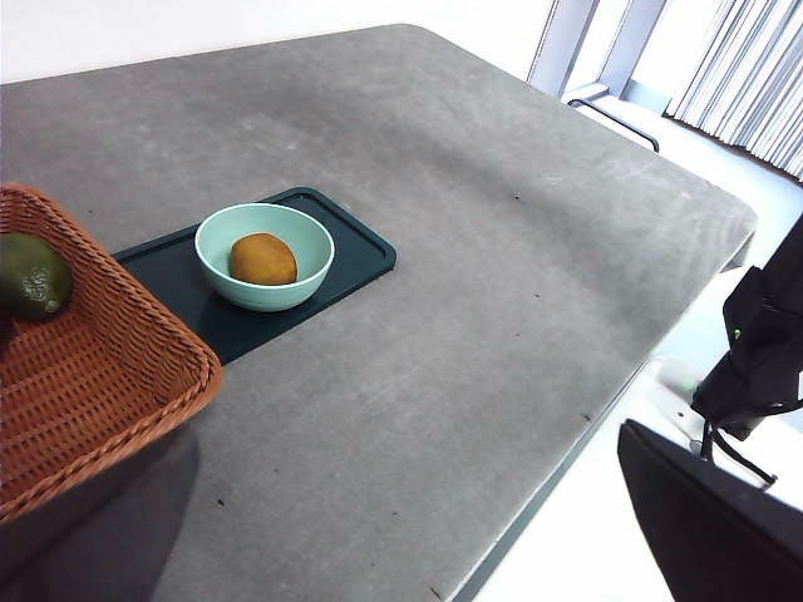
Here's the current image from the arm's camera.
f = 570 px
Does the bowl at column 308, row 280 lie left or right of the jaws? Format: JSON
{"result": "left"}
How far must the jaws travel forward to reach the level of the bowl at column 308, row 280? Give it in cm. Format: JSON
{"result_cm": 36.6}
